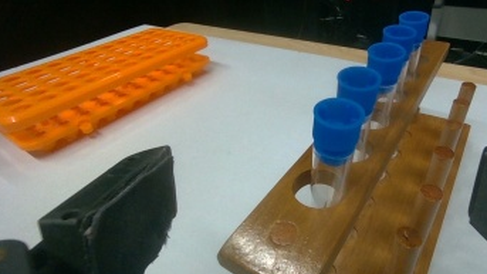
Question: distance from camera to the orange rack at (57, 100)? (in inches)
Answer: The orange rack at (57, 100) sits 11.6 inches from the camera.

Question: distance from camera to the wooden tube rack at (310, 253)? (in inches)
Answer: The wooden tube rack at (310, 253) sits 4.1 inches from the camera.

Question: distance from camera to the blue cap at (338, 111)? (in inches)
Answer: The blue cap at (338, 111) sits 3.9 inches from the camera.

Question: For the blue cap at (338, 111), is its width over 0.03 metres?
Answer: No

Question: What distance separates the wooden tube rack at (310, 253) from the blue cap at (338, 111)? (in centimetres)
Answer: The distance from the wooden tube rack at (310, 253) to the blue cap at (338, 111) is 4.8 centimetres.

